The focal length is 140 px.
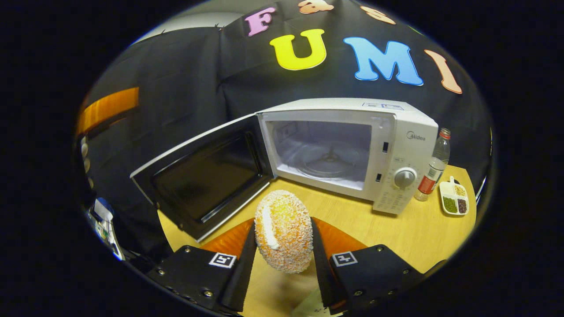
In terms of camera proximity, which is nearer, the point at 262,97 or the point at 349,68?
the point at 349,68

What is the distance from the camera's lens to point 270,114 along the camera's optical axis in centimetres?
30.8

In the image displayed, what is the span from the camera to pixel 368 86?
0.455 metres

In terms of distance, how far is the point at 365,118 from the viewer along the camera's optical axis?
19.5cm

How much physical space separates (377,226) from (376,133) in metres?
0.222

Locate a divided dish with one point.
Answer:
[454,201]

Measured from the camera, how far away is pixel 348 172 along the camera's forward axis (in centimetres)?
34.2

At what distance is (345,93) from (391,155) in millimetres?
507

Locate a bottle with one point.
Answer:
(434, 169)

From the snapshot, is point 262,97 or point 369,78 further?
point 262,97

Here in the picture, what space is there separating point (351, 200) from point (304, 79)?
65.6cm

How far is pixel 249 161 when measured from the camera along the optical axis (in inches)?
13.52

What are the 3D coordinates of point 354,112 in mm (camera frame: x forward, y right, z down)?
(200, 117, -92)

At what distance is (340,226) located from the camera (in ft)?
0.843

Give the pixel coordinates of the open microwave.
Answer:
[352, 145]

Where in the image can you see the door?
[202, 176]

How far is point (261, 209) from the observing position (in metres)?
0.128

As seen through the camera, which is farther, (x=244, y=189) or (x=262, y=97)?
(x=262, y=97)

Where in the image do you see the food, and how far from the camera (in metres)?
(284,231), 0.107 metres

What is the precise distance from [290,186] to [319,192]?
0.086m

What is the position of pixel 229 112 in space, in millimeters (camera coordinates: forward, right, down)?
(867, -364, -377)

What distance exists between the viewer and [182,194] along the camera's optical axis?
0.707ft
